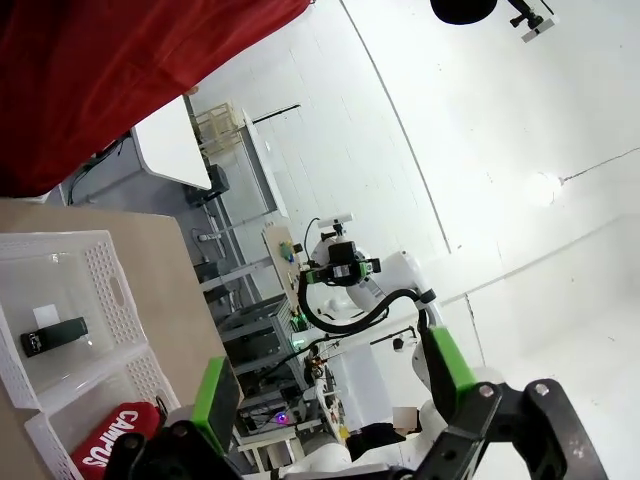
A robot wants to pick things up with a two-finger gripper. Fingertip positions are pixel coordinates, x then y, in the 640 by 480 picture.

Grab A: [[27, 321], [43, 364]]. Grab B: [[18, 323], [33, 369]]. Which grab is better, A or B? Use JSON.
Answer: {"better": "A", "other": "misses"}

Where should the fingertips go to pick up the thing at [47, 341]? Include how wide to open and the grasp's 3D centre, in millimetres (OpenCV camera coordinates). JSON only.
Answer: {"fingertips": [[49, 319], [60, 352]], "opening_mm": 51, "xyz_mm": [-381, 130, 413]}

